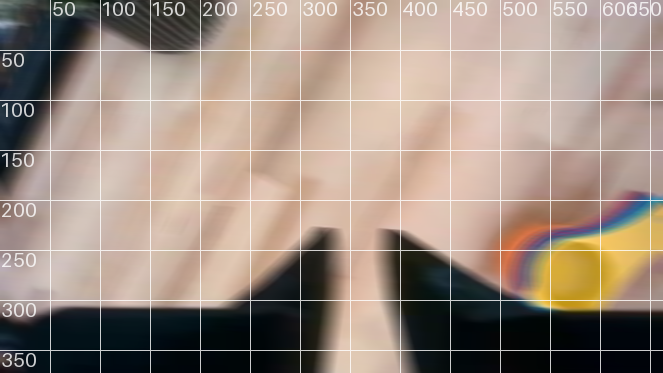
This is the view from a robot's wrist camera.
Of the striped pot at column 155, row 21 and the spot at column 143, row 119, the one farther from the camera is the spot at column 143, row 119.
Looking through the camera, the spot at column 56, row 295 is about 40 cm away.
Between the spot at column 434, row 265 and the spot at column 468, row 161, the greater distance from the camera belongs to the spot at column 468, row 161.
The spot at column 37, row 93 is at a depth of 37 cm.
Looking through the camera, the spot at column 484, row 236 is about 35 cm away.
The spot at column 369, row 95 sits 35 cm from the camera.
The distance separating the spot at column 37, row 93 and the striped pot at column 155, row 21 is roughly 20 cm.
